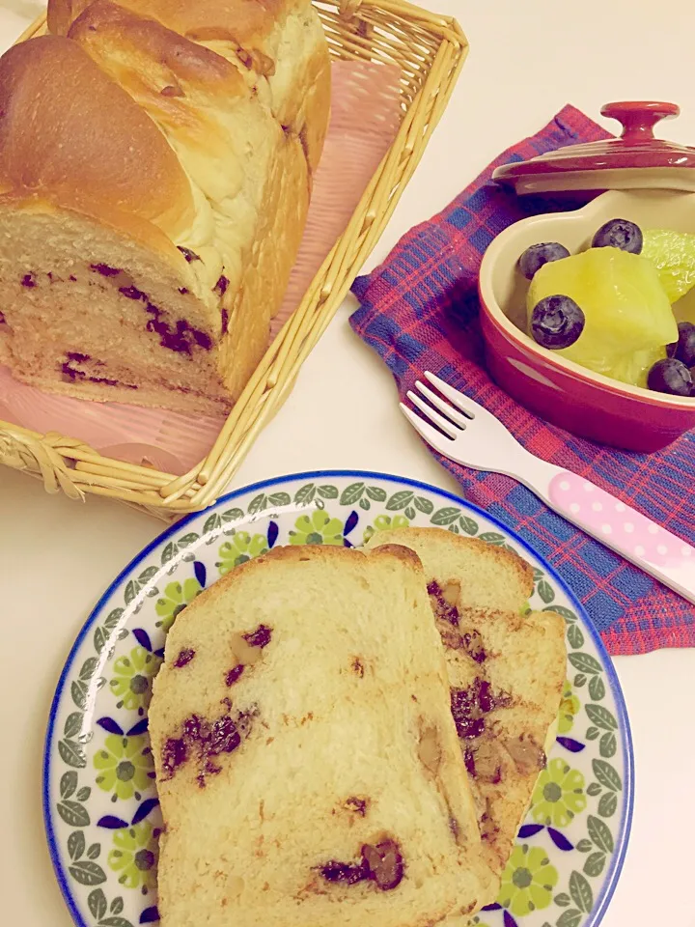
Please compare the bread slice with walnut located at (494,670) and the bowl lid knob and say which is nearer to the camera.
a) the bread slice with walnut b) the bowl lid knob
a) the bread slice with walnut
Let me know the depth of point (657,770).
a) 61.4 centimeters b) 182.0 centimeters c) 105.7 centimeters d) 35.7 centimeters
d) 35.7 centimeters
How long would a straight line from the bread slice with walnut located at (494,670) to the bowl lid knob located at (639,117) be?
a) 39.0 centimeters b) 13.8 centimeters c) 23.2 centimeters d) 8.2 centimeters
c) 23.2 centimeters
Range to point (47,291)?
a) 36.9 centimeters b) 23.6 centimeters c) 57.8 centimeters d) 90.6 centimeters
a) 36.9 centimeters
